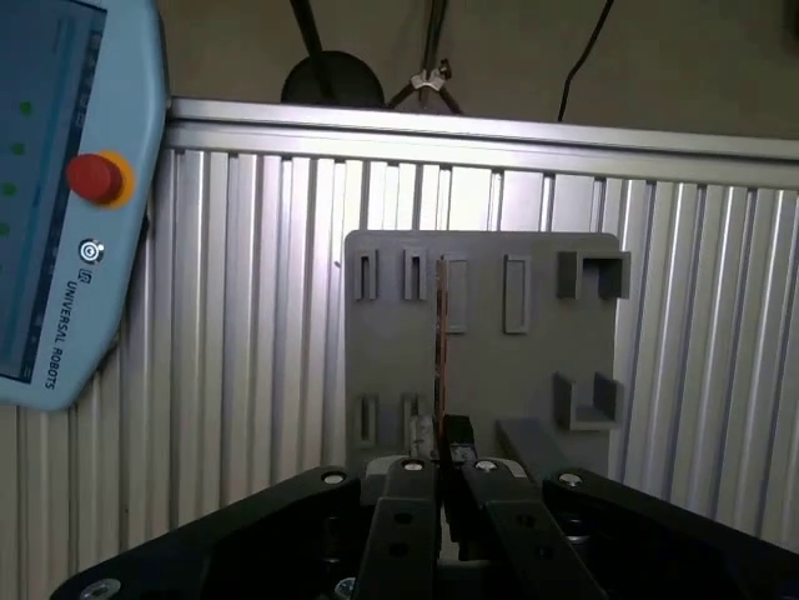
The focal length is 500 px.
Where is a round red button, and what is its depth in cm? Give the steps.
Position in the image: (93, 175)
Opposite edges: (84, 197), (104, 158)
Apparent size = sqrt((104 - 84)^2 + (197 - 158)^2) = 44 px
Real size: about 2.7 cm
Depth = focal length * real size / apparent size = 500 * 2.7 / 44 = 30.7 cm
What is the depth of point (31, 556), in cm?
39.3
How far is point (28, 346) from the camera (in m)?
0.340
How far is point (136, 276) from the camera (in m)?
0.370
